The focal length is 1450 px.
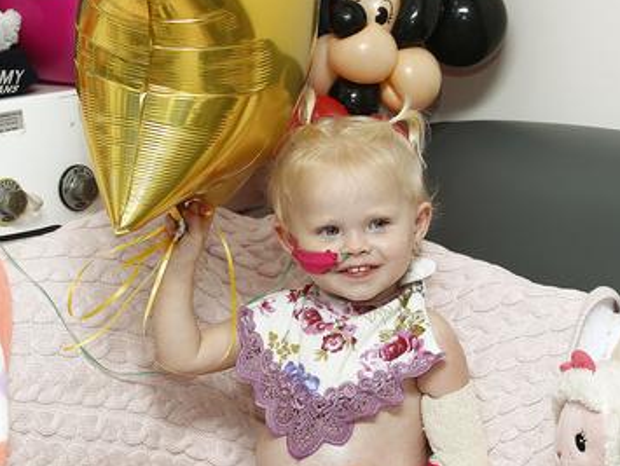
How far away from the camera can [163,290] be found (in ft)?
5.65

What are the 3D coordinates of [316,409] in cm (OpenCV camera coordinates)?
(1, 21, 170)

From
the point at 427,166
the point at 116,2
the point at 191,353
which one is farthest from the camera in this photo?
the point at 427,166

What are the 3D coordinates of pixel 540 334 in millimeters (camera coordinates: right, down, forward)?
(271, 119, 1716)

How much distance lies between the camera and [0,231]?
196cm

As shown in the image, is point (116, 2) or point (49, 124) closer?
point (116, 2)

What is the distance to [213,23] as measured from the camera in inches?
57.5

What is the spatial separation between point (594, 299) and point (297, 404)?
1.19ft

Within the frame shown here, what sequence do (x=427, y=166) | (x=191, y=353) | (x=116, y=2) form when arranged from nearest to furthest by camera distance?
1. (x=116, y=2)
2. (x=191, y=353)
3. (x=427, y=166)

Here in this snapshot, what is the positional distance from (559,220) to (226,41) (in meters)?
0.58

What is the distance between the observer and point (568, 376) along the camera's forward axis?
1.49 meters

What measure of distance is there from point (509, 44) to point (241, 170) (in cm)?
81

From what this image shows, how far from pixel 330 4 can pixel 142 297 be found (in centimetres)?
55

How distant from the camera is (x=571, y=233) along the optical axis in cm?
183

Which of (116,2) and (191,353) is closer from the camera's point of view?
(116,2)

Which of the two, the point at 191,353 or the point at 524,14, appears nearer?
the point at 191,353

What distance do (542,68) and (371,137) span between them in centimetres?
63

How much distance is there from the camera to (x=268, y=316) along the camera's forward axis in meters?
1.76

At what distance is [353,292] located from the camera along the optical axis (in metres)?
1.69

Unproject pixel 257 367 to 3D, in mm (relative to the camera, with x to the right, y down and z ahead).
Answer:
(-63, 161, 1737)

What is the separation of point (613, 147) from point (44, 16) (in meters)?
0.80

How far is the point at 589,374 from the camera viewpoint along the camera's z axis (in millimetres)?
1470

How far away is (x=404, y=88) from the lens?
6.85 feet
